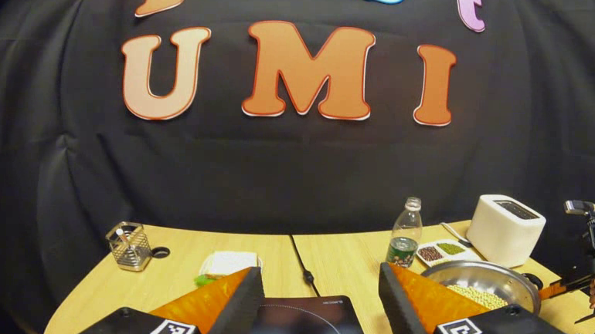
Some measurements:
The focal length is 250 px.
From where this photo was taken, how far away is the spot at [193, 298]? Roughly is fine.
Estimated at 0.10 m.

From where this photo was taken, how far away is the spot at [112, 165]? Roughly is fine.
Estimated at 0.66 m.

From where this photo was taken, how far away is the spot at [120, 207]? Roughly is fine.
Estimated at 0.69 m.

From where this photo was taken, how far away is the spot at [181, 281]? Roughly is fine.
Estimated at 0.45 m.

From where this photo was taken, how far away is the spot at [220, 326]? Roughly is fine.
Estimated at 0.08 m.

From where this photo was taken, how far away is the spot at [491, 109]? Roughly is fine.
Estimated at 0.62 m.

